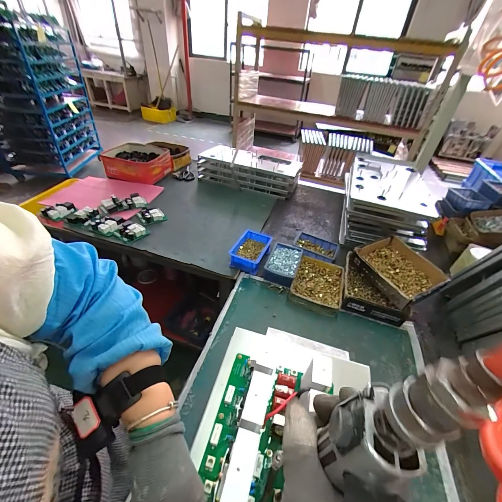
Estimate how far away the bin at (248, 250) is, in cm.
82.5
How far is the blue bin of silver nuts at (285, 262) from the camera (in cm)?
79.0
